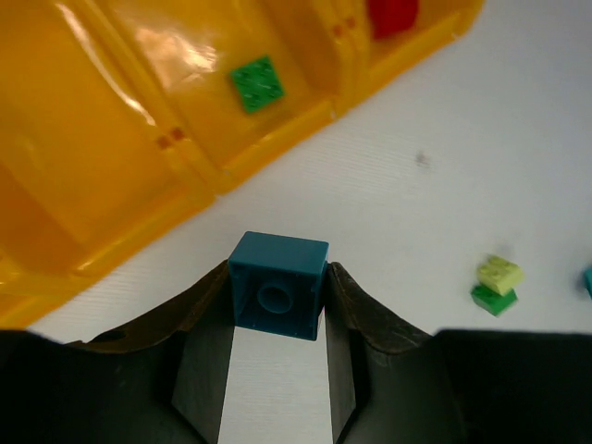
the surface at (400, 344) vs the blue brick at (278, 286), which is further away the blue brick at (278, 286)
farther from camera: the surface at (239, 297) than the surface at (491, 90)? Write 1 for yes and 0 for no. 0
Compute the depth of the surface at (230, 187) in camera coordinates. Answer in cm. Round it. 26 centimeters
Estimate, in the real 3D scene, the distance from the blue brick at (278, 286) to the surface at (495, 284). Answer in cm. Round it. 33 centimeters
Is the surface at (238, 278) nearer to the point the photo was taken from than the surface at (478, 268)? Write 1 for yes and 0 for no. 1
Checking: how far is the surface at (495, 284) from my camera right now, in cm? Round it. 37 centimeters
